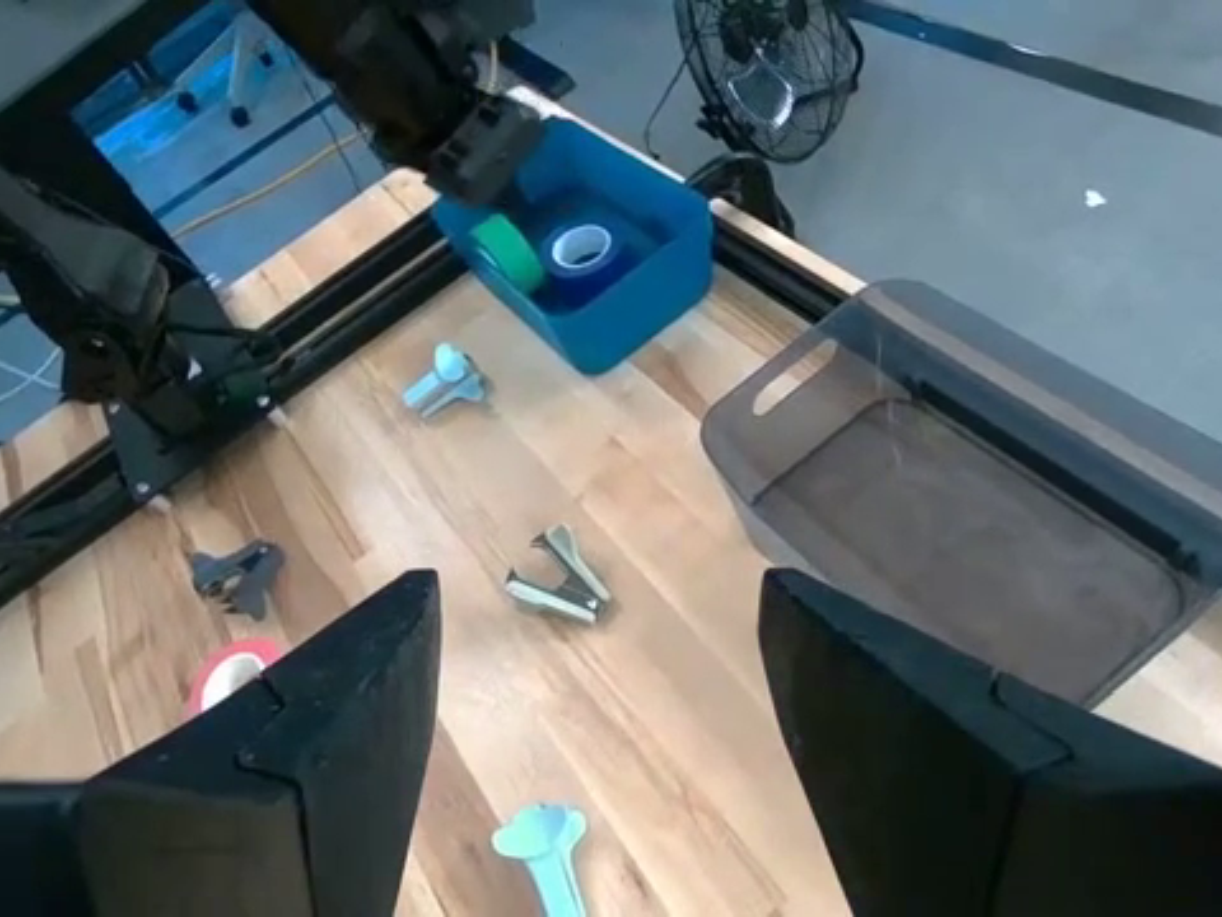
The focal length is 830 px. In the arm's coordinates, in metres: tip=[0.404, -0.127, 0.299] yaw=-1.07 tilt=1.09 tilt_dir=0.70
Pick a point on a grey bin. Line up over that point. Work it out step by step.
Grey bin: at (953, 475)
Going straight down, the gripper lands: below the image
Offset right in the image ≈ 0.107 m
Offset up in the image ≈ 0.214 m
Image right, in the arm's axes = (cos(yaw), sin(yaw)) = (cos(-1.07), sin(-1.07)) = (0.480, -0.877)
Image up, in the arm's axes = (-sin(yaw), cos(yaw)) = (0.877, 0.480)
Move = offset right × image right + offset up × image up = 0.107 × (0.480, -0.877) + 0.214 × (0.877, 0.480) = (0.239, 0.009) m
Target = tip + move = (0.404, -0.127) + (0.239, 0.009) = (0.643, -0.118) m
Length of the move = √(0.239² + 0.009²) = 0.239 m
Lined up before the move (within 0.02 m)? 0.239 ≥ 0.02, so no
